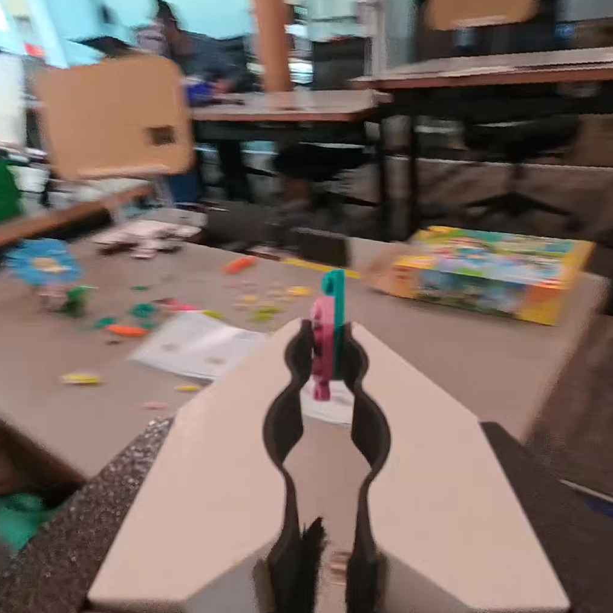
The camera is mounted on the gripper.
The open instruction booklet at [197, 345] is how far from the camera?
1) 2283 millimeters
2) 766 millimeters
3) 3941 millimeters
4) 1323 millimeters
2
Can you tell how far the yellow set box at [489, 276] is from the camera?
1) 2743 millimeters
2) 734 millimeters
3) 1419 millimeters
2
Where along the depth axis is the blue flower model at [43, 263], counting from the camera?
1) 970 millimeters
2) 1918 millimeters
3) 7500 millimeters
4) 3793 millimeters
1
Which is the far one, the point at [111, 196] or the point at [576, 8]?
1) the point at [576, 8]
2) the point at [111, 196]
1
From the camera's point of view, is the point at [363, 440] or the point at [51, 264] farther away?
1) the point at [51, 264]
2) the point at [363, 440]
1
